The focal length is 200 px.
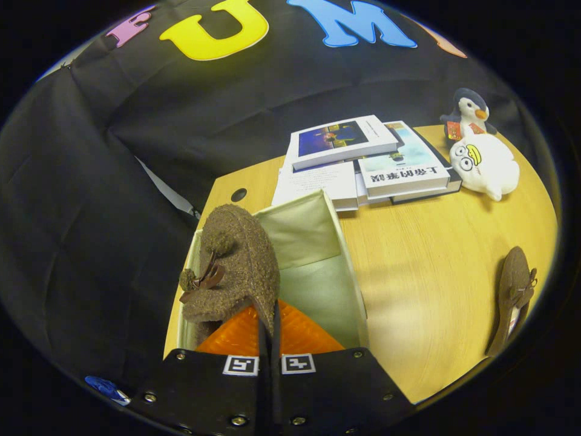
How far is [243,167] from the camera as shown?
774 millimetres

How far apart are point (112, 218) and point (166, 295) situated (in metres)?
0.455

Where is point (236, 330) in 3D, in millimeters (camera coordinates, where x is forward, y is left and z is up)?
(92, 29, -73)

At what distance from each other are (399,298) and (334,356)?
257 millimetres

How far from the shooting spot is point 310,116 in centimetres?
58.6

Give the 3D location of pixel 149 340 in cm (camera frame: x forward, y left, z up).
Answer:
(52.0, 58.4, -59.6)

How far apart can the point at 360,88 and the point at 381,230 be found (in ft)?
1.698

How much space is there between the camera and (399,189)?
0.313 metres

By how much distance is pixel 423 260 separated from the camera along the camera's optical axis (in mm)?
270

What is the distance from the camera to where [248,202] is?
571mm

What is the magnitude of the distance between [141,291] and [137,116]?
832 mm

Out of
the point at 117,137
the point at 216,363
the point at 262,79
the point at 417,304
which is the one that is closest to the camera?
the point at 216,363

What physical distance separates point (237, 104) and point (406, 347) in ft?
2.687

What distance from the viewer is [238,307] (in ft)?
0.383

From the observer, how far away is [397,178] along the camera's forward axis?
30.8 cm

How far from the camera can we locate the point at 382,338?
22.5 centimetres

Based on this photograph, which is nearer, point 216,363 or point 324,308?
point 216,363

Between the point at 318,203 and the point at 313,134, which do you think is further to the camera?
the point at 313,134

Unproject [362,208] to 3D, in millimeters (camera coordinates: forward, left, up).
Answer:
(382, -146, 22)

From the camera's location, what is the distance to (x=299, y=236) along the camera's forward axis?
0.284m

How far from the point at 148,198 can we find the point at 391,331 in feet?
3.218

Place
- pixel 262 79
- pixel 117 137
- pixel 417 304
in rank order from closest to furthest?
pixel 417 304
pixel 262 79
pixel 117 137

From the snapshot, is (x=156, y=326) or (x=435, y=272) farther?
(x=156, y=326)
